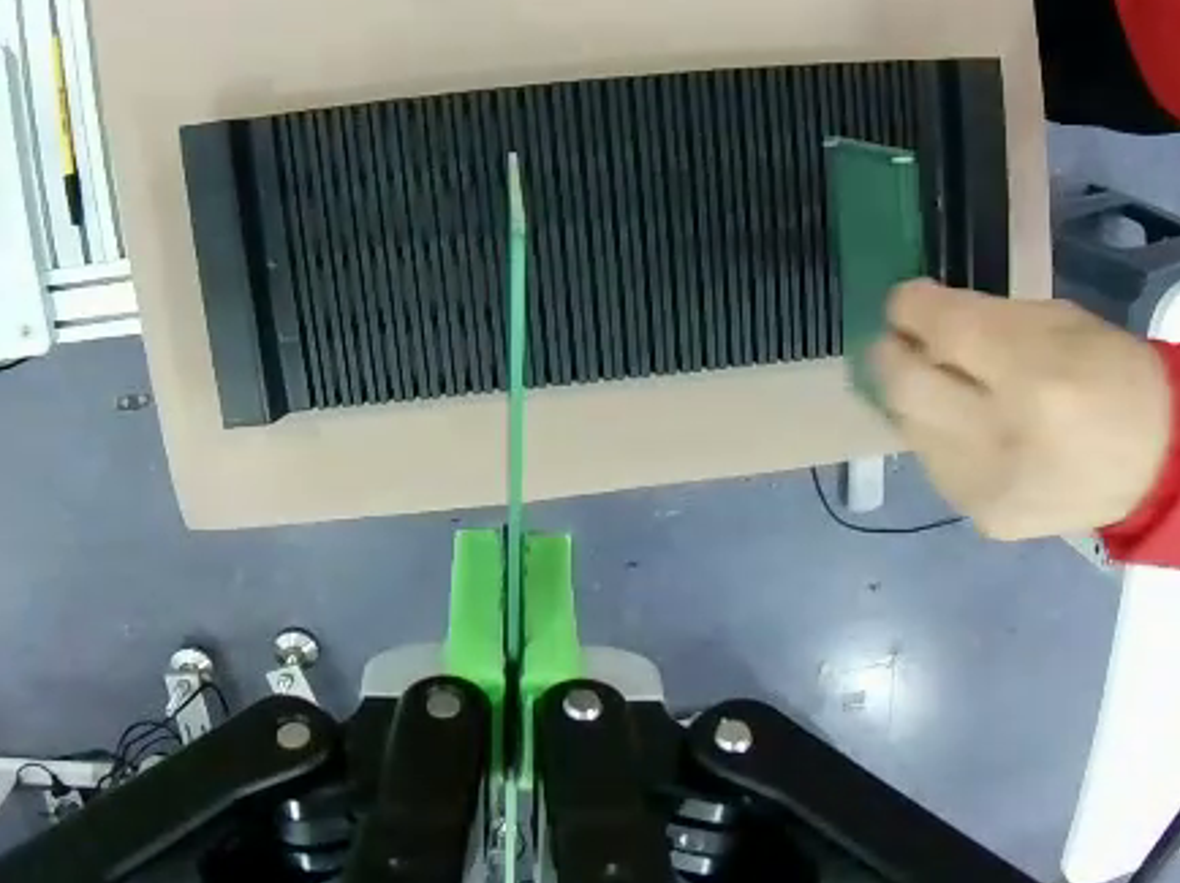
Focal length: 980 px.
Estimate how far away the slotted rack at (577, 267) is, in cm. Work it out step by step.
Actual size ≈ 17.7 cm
Opposite edges: (587, 80), (622, 379)
Size in pixels = √((622 - 587)² + (379 - 80)²) = 301 px
Distance from the camera = focal length × actual size / size in pixels = 980 × 17.7 / 301 = 57.6 cm
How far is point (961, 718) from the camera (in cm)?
169.4
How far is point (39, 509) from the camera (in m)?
1.59
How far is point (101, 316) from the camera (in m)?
0.73
